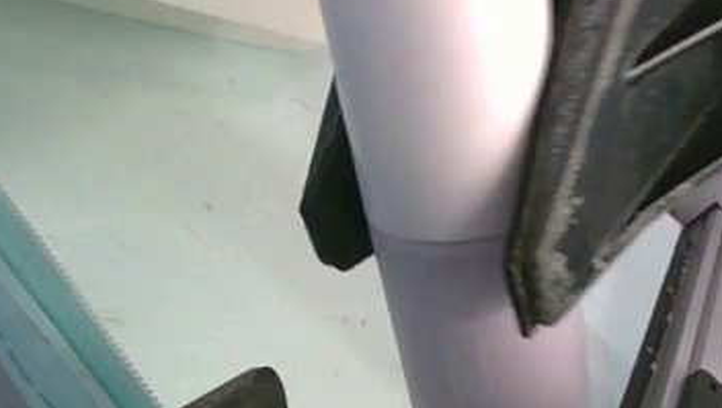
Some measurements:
<question>Depth reading at the white cylinder at pixel [431, 54]? Roughly is fine.</question>
<answer>approximately 11 centimetres</answer>
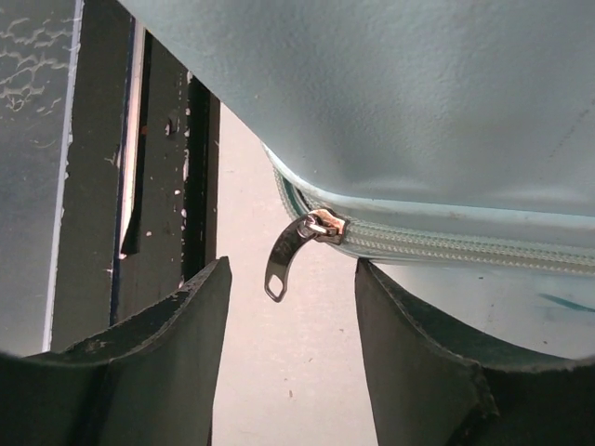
<question>Depth reading at the zip track at pixel [493, 249]? Roughly is fine.</question>
<answer>approximately 11 centimetres</answer>
